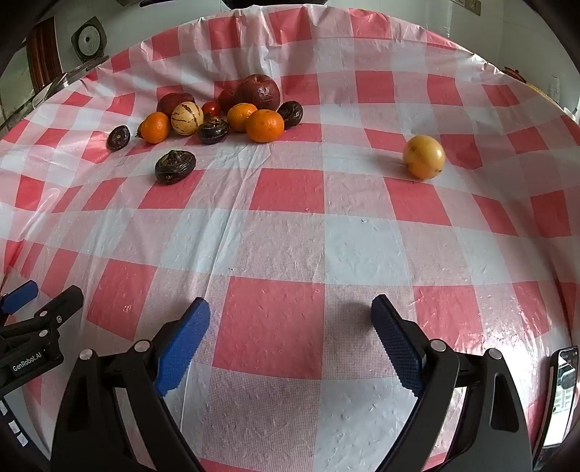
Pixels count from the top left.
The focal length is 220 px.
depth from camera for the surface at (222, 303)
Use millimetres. 122 mm
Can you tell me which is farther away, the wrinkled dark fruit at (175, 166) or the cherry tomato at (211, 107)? The cherry tomato
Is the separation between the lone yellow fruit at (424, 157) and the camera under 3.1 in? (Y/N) N
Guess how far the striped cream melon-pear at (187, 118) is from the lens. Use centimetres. 22.8 cm
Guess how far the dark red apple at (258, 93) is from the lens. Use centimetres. 24.2 cm
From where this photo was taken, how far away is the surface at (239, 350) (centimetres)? 10.6 cm
